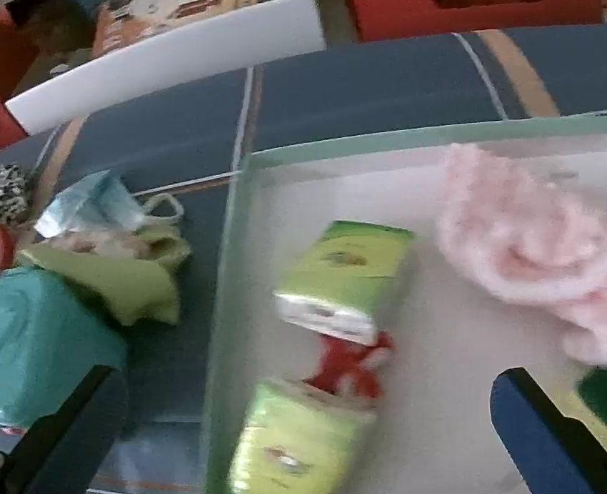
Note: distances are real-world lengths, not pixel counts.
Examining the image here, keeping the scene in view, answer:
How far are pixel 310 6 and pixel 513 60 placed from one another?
205 mm

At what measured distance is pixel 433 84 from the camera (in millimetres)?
321

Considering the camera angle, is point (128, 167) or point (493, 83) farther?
point (128, 167)

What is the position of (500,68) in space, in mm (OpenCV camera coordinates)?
(164, -147, 317)

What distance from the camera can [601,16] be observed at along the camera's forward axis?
0.410 m

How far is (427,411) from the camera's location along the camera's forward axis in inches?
7.55

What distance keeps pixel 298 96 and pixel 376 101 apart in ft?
0.218

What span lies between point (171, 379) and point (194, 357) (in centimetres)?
1.9

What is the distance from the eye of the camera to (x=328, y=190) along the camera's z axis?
27.6cm

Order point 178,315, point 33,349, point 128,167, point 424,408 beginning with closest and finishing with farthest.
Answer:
point 33,349
point 424,408
point 178,315
point 128,167

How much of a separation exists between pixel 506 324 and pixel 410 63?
9.56 inches

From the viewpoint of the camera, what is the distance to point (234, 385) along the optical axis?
0.709 ft

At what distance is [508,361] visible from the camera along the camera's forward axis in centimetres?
19.4

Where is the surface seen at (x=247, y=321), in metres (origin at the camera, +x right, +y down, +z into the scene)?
(-0.031, 0.041, 0.238)

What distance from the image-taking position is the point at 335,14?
0.528 m

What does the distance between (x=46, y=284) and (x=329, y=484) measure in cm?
15.8

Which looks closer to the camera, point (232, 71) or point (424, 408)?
point (424, 408)

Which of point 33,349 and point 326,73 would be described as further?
point 326,73

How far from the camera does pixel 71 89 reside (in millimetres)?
444

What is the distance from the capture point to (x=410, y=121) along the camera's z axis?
11.86 inches

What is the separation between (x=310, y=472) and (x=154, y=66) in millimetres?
428

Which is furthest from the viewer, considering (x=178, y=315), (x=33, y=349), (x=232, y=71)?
(x=232, y=71)

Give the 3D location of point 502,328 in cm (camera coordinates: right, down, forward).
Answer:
(10.0, 4.1, 20.4)
